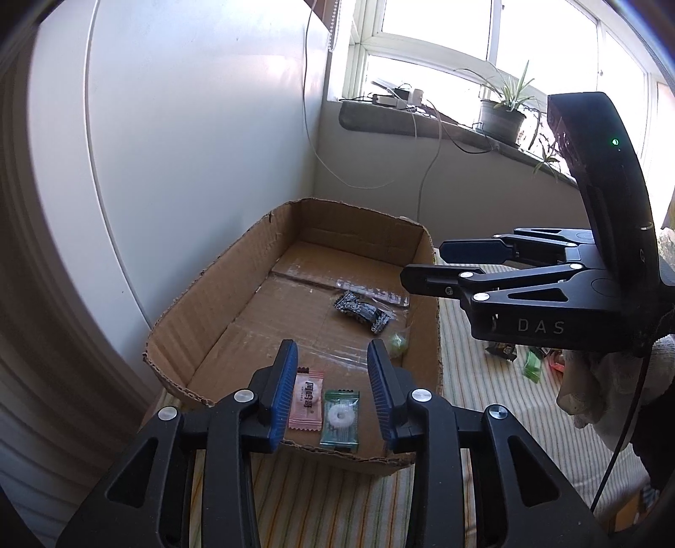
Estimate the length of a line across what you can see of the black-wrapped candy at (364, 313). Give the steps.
True span ≈ 5.2 cm
Edge pixels: (340, 297), (385, 326)
Apparent span = sqrt((385 - 340)^2 + (326 - 297)^2) = 54 px
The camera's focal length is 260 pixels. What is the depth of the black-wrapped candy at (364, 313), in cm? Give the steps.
Distance from the camera = focal length * true span / apparent span = 260 * 5.2 / 54 = 25.0 cm
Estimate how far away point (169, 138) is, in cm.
14.0
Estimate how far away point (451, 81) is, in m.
0.97
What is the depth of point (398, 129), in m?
0.56
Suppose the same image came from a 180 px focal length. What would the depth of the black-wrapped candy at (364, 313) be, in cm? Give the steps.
Distance from the camera = focal length * true span / apparent span = 180 * 5.2 / 54 = 17.3 cm
